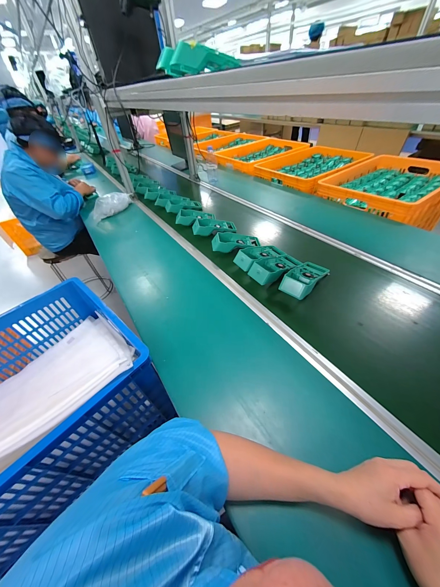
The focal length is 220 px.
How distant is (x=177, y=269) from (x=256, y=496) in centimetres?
67.4

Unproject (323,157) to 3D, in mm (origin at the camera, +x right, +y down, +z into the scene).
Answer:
(850, -1115, 1807)

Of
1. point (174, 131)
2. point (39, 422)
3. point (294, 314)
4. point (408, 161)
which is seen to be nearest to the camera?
point (39, 422)

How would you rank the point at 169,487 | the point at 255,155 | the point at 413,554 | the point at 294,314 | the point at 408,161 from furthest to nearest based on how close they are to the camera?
the point at 255,155
the point at 408,161
the point at 294,314
the point at 413,554
the point at 169,487

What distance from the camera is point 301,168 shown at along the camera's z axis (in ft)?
5.582

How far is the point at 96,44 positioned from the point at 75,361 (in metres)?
1.463

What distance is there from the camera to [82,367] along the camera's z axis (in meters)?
0.550

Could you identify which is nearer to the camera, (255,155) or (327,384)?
(327,384)

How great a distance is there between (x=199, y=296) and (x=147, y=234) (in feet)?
1.696

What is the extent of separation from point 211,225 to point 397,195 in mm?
1079

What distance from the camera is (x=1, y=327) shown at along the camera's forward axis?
2.217 feet

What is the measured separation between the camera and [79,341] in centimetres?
72.8

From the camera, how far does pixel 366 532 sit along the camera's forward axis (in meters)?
0.322

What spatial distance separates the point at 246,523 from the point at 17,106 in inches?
118.23

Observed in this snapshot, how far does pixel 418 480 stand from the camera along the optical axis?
0.305 meters

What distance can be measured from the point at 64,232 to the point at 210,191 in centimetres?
104.3

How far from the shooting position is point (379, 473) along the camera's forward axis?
314mm

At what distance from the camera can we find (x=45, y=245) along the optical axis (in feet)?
4.933

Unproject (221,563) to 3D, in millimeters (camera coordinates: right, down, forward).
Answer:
(2, 260, 211)

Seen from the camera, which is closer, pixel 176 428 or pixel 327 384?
pixel 176 428

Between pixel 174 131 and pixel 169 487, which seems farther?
pixel 174 131

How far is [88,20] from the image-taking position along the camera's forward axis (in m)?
0.993

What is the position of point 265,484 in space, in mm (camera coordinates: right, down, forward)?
(69, 288, 332)
